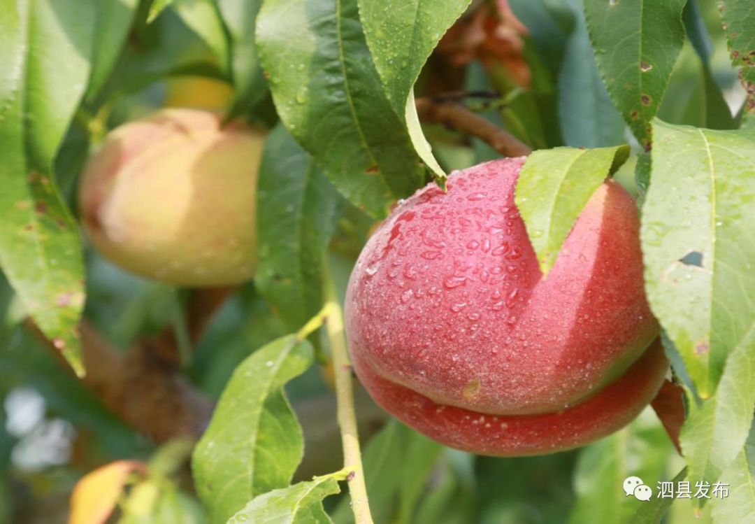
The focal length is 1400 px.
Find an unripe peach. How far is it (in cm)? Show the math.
Position in the image: (504, 320)
Edge pixels: (350, 281), (665, 360)
Apparent span = √((665 - 350)² + (360 - 281)²) = 325 px
Real span ≈ 8.0 cm
Distance from the camera = focal length · real span / apparent span = 1400 · 8.0 / 325 = 34.5 cm
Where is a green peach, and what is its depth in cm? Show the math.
Position in the image: (176, 199)
Edge pixels: (87, 167), (254, 226)
Apparent span = √((254 - 87)² + (226 - 167)²) = 177 px
Real span ≈ 6.1 cm
Distance from the camera = focal length · real span / apparent span = 1400 · 6.1 / 177 = 48.2 cm
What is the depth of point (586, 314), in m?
0.340
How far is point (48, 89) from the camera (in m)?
0.418
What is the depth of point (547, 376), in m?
0.343
